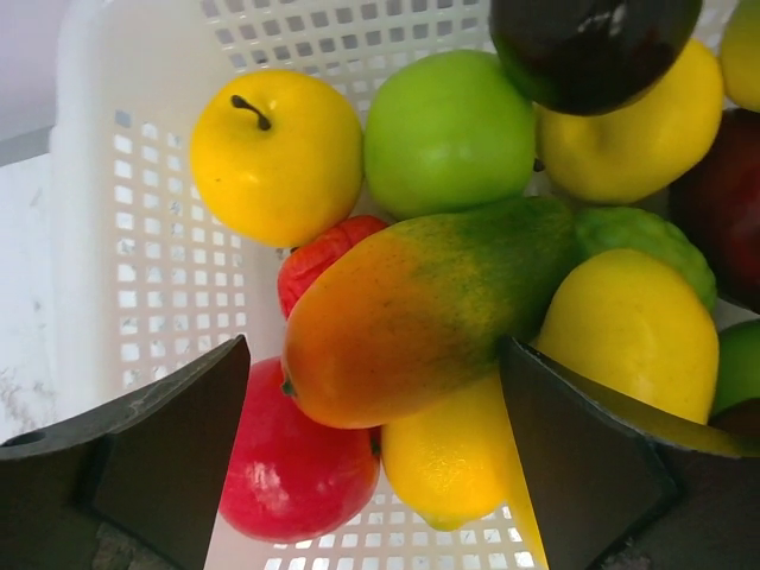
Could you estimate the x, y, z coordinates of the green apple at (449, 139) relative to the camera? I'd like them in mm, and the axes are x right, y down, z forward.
(27, -56, 177)
